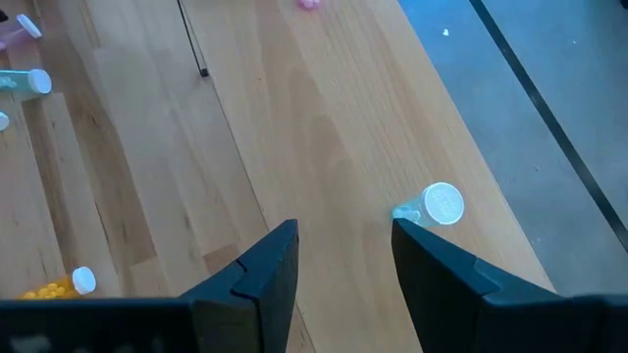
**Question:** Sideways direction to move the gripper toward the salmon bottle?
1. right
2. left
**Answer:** 2.

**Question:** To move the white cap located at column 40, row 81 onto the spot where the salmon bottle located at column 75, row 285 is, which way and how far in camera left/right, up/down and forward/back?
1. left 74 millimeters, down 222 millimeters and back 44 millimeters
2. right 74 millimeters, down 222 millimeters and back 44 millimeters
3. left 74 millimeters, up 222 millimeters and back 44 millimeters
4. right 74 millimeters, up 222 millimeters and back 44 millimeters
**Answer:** 2.

